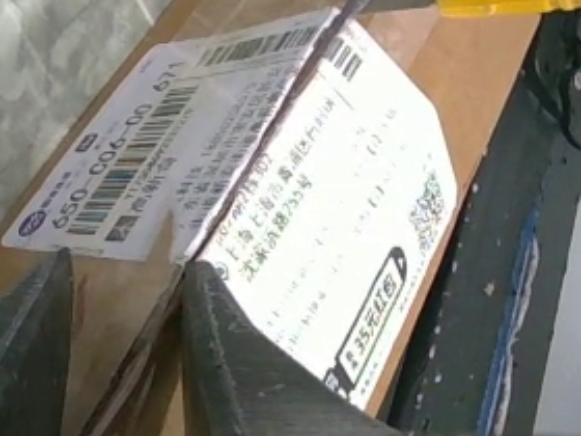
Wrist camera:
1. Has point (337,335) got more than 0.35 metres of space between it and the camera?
no
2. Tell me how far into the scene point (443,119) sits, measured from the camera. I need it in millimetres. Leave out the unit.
215
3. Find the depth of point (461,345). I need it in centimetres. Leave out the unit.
39.6
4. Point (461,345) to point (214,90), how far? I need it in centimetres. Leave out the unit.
24.4
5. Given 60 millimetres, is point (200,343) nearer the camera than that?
no
